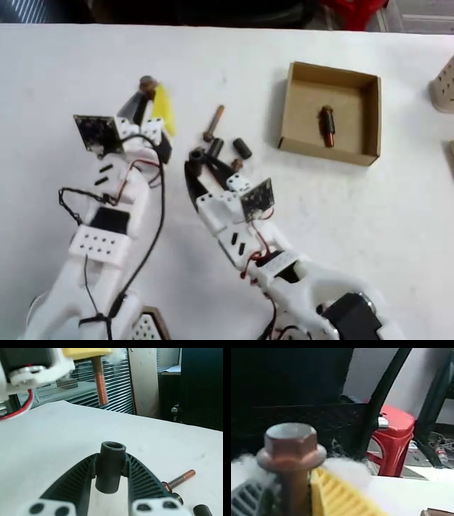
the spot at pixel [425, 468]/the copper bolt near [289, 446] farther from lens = spot at pixel [425, 468]
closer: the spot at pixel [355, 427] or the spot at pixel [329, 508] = spot at pixel [329, 508]
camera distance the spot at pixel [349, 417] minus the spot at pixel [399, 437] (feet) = -2
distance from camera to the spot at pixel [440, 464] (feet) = 8
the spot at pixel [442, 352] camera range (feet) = 8
